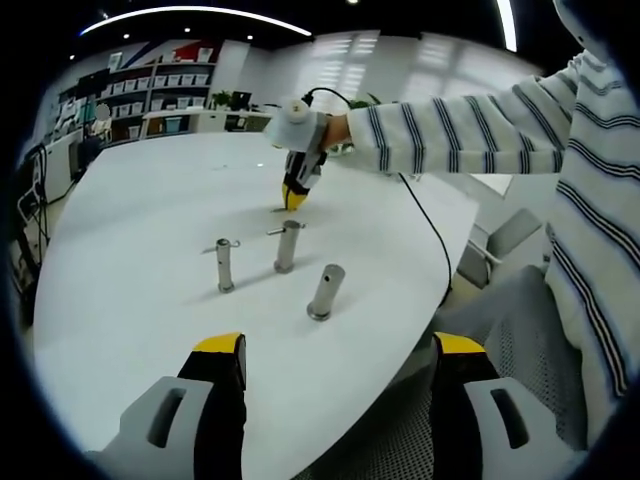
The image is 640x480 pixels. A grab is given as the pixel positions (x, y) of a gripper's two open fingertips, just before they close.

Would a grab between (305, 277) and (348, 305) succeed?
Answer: Yes

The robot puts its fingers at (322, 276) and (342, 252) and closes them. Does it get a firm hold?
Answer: No

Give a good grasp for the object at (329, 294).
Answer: [[309, 275], [342, 309]]

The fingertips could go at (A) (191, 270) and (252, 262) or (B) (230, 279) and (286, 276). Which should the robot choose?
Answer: A

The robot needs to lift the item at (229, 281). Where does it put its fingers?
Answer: [[188, 274], [255, 258]]

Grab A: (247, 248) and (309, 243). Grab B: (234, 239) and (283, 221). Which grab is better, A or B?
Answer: A

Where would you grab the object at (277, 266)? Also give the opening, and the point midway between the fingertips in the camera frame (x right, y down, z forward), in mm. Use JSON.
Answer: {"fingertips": [[271, 237], [300, 256]], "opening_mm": 46, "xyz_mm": [-58, 2, 246]}

